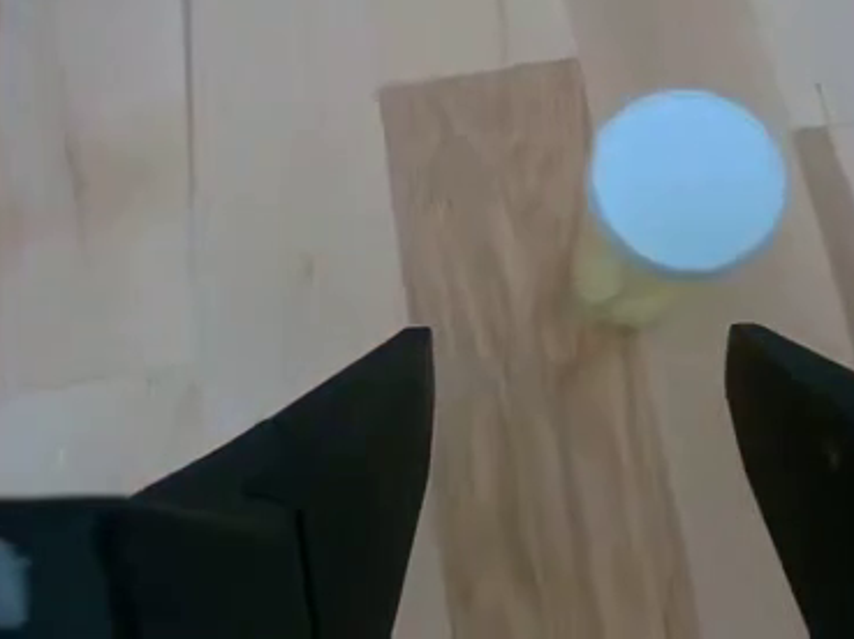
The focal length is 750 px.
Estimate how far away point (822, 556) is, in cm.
7.9
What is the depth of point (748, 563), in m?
0.143
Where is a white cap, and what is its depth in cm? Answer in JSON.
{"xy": [686, 186], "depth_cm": 10.2}
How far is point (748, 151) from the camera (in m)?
0.103
